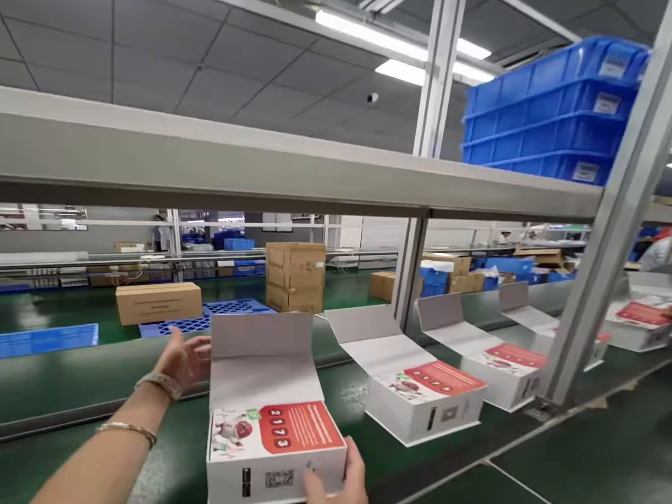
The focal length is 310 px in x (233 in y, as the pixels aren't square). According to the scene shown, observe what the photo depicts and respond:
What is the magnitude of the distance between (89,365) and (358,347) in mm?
641

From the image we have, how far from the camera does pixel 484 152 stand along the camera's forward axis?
613 mm

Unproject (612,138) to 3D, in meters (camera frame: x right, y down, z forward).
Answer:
(0.377, -0.203, 0.541)

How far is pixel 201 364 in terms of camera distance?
42.7cm

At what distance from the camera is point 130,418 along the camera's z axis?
0.885 feet

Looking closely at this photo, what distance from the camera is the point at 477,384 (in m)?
0.52

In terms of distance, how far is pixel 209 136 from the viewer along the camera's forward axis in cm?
19.2

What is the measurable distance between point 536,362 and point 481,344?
0.10m

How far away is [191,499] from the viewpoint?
12.73 inches

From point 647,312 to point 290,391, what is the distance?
1.17 metres

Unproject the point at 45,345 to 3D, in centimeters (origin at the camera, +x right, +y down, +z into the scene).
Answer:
(-125.4, 52.3, 109.0)

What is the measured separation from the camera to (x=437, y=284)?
4.01 metres

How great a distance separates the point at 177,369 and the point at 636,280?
4.88 m

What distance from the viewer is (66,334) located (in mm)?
1152

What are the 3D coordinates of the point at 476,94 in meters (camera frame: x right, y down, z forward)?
(0.230, -0.349, 0.634)

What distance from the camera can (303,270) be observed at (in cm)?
276.9
